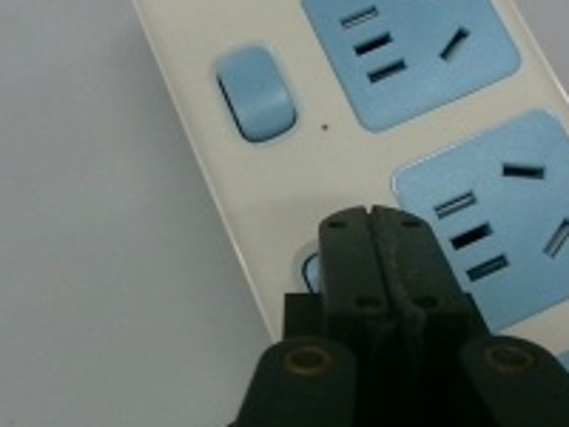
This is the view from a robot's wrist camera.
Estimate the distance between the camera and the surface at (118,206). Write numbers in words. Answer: Six inches.
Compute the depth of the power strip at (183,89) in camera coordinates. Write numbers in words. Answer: Five inches.
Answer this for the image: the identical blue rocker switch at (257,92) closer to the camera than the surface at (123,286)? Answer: Yes.
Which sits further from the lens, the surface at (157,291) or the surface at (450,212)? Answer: The surface at (157,291).
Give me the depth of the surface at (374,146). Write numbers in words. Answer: Five inches.
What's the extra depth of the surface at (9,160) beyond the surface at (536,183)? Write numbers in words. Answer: Two inches.
